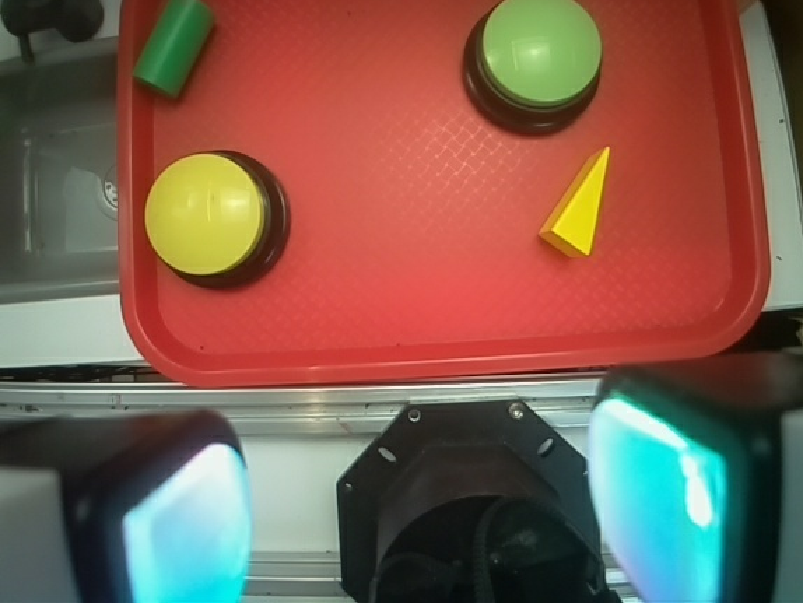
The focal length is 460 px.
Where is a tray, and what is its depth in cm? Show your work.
Position in the image: (421, 309)
Endpoints: (117, 161), (757, 150)
Span in pixels = sqrt((757 - 117)^2 + (161 - 150)^2) = 640 px
Actual span: about 41.1 cm
Distance from the camera = focal length * actual span / span in pixels = 460 * 41.1 / 640 = 29.5 cm
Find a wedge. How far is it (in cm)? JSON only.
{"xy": [578, 204], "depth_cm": 26.7}
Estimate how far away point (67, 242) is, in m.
0.30
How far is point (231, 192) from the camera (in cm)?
26.2
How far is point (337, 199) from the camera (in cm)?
29.4
